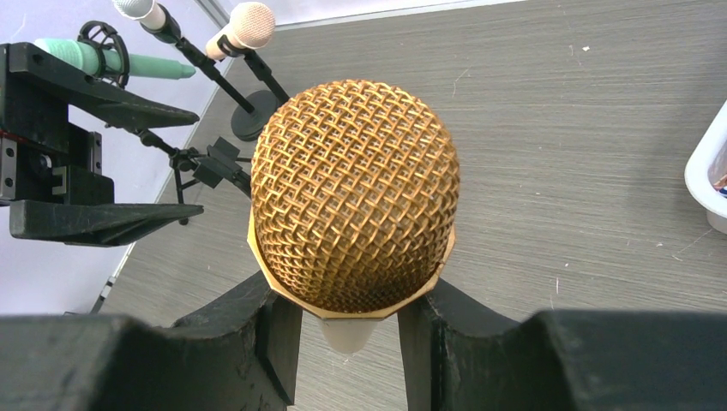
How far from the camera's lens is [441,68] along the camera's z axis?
23.01 inches

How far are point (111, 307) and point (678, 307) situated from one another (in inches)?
32.52

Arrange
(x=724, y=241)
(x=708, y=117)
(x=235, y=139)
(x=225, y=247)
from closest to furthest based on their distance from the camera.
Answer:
(x=724, y=241) → (x=708, y=117) → (x=225, y=247) → (x=235, y=139)

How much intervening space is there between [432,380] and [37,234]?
262 millimetres

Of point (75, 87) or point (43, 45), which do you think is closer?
point (75, 87)

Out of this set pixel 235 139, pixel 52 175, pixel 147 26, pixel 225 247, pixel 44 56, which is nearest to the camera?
pixel 44 56

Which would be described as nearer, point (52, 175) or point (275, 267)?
point (275, 267)

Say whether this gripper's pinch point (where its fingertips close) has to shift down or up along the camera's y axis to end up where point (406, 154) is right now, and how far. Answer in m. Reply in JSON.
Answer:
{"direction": "up", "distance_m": 0.030}

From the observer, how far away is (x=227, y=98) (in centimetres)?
79.7

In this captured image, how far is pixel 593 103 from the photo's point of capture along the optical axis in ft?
1.501

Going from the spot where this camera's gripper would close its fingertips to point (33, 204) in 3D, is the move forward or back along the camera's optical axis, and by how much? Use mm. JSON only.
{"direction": "forward", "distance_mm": 76}

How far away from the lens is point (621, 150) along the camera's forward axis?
0.420 meters

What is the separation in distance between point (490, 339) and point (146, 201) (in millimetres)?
879

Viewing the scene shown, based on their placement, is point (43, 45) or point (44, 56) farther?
point (43, 45)

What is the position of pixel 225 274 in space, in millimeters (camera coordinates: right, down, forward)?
(-212, 103, 589)

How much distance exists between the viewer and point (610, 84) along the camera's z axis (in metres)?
0.458

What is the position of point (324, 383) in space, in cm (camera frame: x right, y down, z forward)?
(-4.2, 21.1, 45.1)

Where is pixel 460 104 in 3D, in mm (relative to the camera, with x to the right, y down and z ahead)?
(149, -155, 541)

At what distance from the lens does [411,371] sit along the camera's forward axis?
0.339 ft

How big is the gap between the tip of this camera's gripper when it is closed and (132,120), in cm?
26.8

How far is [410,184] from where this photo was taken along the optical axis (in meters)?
0.077

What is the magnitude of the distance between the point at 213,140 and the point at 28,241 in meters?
0.363

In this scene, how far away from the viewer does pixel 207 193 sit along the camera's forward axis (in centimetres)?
69.2

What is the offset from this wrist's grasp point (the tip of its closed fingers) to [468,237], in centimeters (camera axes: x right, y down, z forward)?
(13.7, 1.6, 30.4)

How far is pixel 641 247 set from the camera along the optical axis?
37.4cm

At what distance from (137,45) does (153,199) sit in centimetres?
31.6

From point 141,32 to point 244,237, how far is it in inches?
19.80
